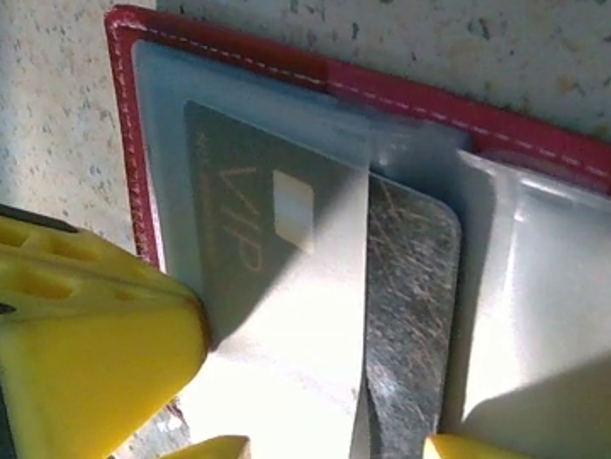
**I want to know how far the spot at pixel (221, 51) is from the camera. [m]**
0.111 metres

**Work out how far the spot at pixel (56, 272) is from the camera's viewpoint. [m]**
0.119 metres

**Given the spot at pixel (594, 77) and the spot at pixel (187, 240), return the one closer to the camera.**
the spot at pixel (594, 77)

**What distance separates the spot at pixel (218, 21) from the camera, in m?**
0.113 metres

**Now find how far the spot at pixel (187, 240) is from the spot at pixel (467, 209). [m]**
0.071 metres

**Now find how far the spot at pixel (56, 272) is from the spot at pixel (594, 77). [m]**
0.093 metres

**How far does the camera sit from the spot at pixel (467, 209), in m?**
0.079 metres

